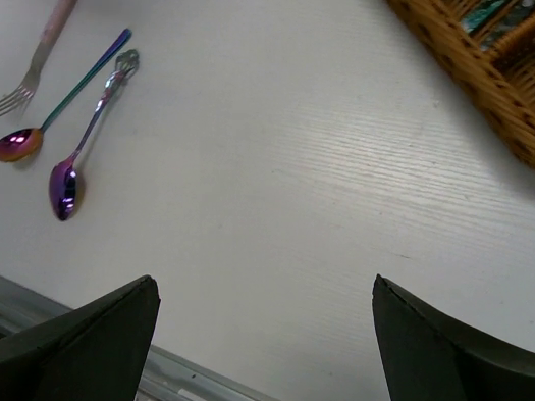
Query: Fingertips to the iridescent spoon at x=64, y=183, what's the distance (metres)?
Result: 0.368
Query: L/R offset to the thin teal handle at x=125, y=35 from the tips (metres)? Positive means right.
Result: -0.165
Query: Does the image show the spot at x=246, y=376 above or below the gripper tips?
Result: below
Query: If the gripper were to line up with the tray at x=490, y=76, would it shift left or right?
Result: right
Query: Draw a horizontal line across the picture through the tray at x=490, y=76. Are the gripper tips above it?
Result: no
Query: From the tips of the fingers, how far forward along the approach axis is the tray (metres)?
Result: 0.171
